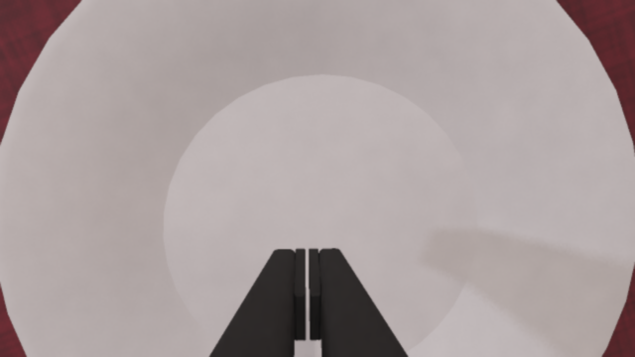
Estimate the camera's range to the plate near (318,150). Report lengths in millimetres. Reply in plain English.
Answer:
Estimated at 117 mm.
Tell me the distance from the viewpoint to the spot at (322,48). Report lengths in millimetres. Reply in plain English.
Answer:
Approximately 109 mm.
Looking at this photo, what's the depth of the spot at (464,225) (millimetres)? Reply in plain English.
Answer:
122 mm.
Say the depth of the spot at (629,120). Report lengths in millimetres. Reply in plain English.
Answer:
123 mm from the camera.
In this picture, how far from the camera is the spot at (363,213) (millimetres)? Reply in plain English.
Answer:
I'd say 121 mm.
So how far is the plate near (318,150) from the spot at (180,356) (millimetres)? Reply in plain English.
Answer:
roughly 81 mm
